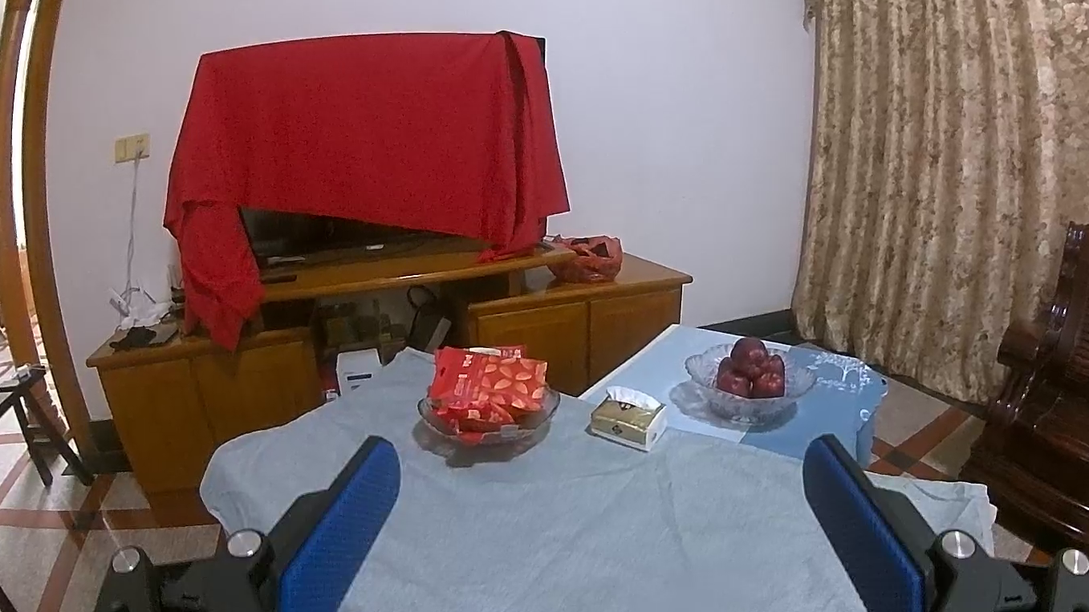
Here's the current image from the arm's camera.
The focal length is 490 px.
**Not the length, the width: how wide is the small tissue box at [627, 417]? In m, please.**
Probably around 0.13 meters.

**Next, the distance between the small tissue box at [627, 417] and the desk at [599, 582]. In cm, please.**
Best guess: 35 centimeters.

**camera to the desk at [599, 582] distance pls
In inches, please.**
I'd say 22 inches.

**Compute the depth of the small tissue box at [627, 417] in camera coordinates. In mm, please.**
The camera is 868 millimeters from the small tissue box at [627, 417].

